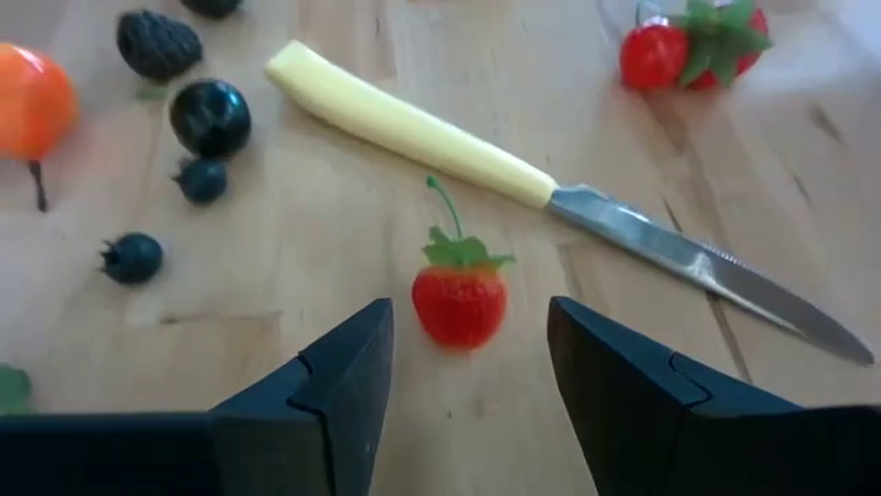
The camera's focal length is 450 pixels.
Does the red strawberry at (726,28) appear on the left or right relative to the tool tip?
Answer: Right
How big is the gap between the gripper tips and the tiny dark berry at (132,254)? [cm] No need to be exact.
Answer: 10 cm
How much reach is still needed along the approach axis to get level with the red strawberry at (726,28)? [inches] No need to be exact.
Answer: 3 in
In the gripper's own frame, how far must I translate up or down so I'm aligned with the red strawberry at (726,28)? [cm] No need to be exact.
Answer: Up 7 cm
